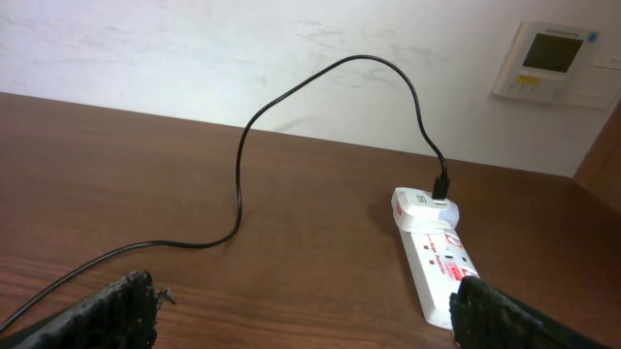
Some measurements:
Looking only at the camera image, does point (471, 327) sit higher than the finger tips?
no
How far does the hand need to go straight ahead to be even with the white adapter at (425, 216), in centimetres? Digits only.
23.4
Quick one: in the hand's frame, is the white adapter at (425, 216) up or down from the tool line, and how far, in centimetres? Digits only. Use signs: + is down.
12.2
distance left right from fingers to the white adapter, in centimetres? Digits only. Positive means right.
13.2
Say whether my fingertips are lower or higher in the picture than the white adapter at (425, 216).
lower
